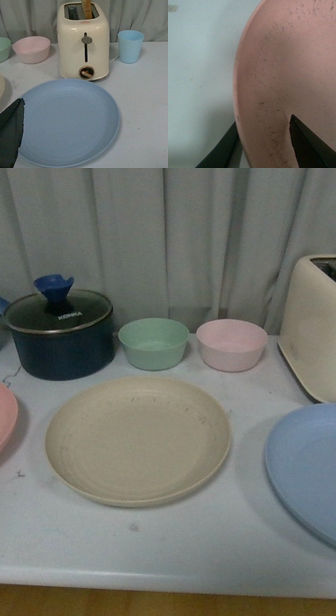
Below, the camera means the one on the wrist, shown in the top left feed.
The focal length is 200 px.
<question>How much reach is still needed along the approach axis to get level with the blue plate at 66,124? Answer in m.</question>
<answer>I'd say 0.20 metres.</answer>
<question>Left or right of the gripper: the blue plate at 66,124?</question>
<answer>For the blue plate at 66,124, it's left.</answer>
